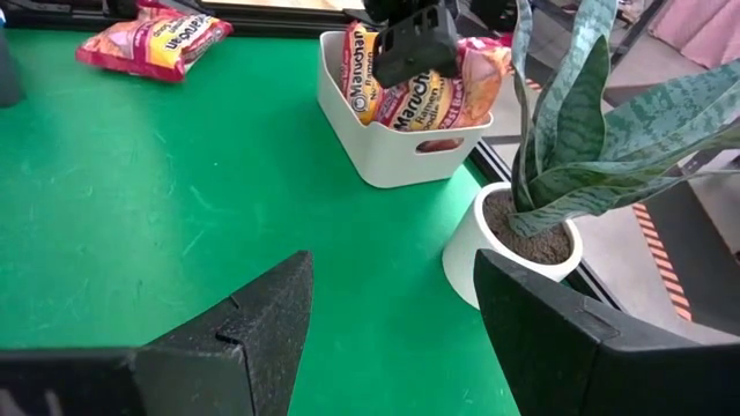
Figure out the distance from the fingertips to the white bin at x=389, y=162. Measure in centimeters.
About 27 centimeters
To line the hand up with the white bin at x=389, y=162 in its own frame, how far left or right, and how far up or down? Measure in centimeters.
Right 1 centimeter / down 3 centimeters
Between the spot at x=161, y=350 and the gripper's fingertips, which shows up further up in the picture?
The gripper's fingertips
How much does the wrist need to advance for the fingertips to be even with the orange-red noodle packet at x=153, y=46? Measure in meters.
About 0.34 meters
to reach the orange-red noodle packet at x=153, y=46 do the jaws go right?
No
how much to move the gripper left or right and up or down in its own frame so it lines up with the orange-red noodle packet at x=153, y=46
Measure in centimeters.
Left 24 centimeters / up 8 centimeters
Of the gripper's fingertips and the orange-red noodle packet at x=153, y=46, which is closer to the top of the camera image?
The orange-red noodle packet at x=153, y=46
